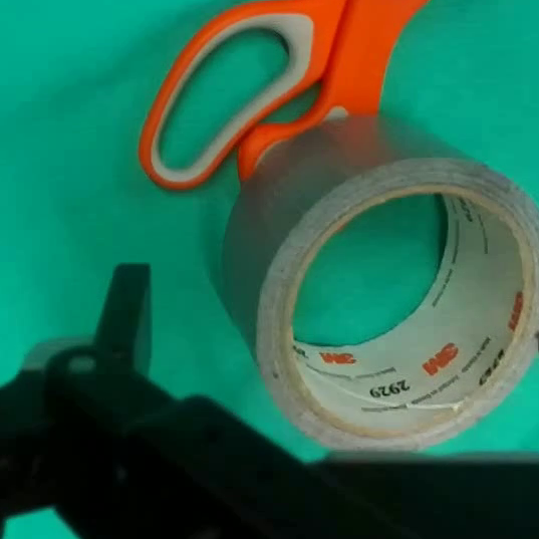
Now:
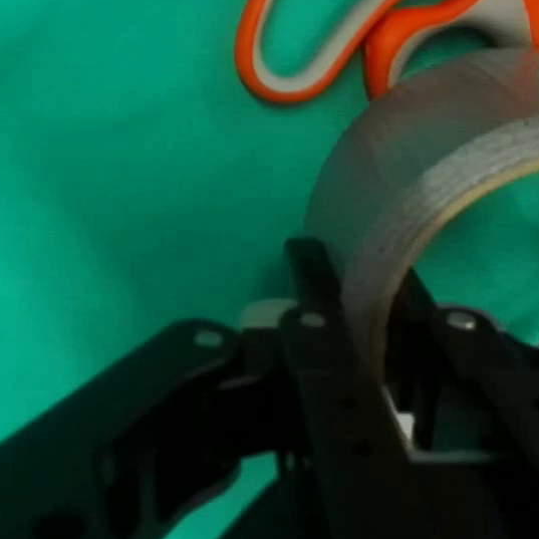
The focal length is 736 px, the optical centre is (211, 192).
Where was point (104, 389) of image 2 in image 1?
on the gripper
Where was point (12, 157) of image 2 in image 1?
out of view
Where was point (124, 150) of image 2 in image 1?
[62, 225]
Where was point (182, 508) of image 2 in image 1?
on the gripper
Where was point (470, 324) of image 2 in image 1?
on the gripper
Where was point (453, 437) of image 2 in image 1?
on the gripper
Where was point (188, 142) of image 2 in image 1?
[110, 219]
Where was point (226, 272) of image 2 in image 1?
hidden
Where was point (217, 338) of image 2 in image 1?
on the gripper
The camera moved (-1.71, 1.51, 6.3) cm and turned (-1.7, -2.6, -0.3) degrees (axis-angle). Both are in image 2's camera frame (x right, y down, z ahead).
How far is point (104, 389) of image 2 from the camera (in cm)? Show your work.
Same point in image 1: it moves with the camera, so can't triangulate
Depth by eye ≈ 10.7 cm
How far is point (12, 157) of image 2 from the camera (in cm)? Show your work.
Same point in image 1: out of view, so can't triangulate
Depth by eye ≈ 19.6 cm
